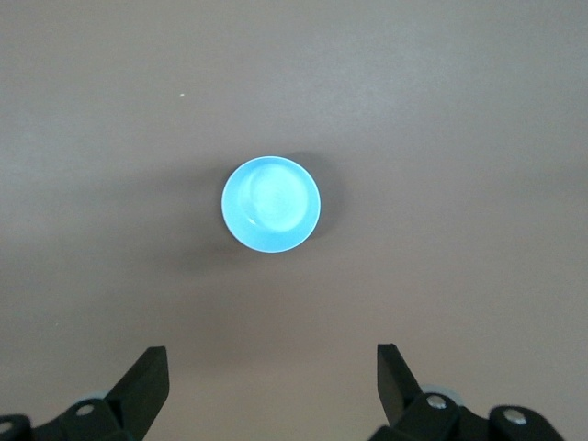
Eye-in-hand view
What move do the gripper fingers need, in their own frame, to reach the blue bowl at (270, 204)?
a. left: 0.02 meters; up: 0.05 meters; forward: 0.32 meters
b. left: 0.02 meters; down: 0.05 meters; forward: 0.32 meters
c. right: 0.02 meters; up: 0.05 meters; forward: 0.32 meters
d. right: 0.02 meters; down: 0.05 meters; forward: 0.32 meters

a

